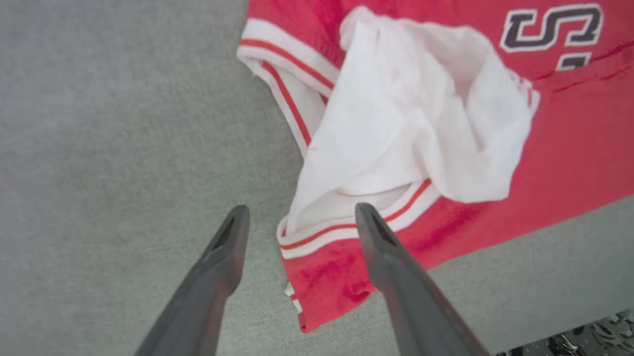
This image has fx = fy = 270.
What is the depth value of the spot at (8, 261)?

Around 158 mm.

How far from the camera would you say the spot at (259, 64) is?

That's 145 mm.

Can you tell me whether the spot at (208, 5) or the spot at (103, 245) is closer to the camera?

Looks like the spot at (208, 5).

